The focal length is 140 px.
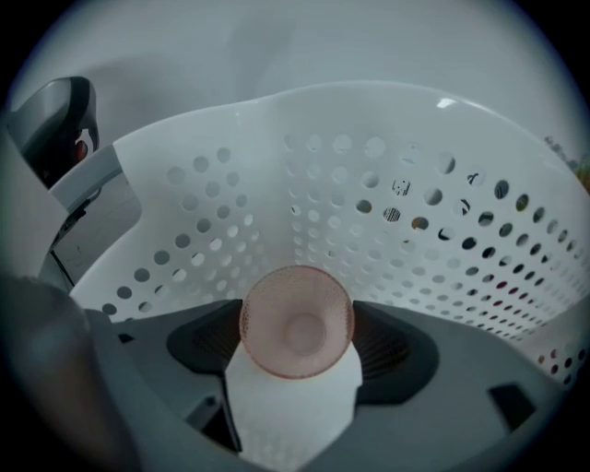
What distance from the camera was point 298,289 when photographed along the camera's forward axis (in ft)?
0.306

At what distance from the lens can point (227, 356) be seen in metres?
0.062

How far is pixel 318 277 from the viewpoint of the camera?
94mm

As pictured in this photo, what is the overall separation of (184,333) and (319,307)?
0.077 m

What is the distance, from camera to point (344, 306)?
0.081m

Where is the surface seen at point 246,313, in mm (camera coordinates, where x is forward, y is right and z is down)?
(80, -30, 52)

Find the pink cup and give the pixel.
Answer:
[296,323]

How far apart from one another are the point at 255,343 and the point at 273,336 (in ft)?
0.042

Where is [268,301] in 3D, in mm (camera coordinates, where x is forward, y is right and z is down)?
(89, -17, 47)

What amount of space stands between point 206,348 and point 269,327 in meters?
0.043

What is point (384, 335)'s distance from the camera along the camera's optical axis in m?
0.051

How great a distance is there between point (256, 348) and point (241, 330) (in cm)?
1.6

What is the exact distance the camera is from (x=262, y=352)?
7.2cm

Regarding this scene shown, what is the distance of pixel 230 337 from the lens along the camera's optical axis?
0.229 ft

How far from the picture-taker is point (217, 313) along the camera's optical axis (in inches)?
2.46
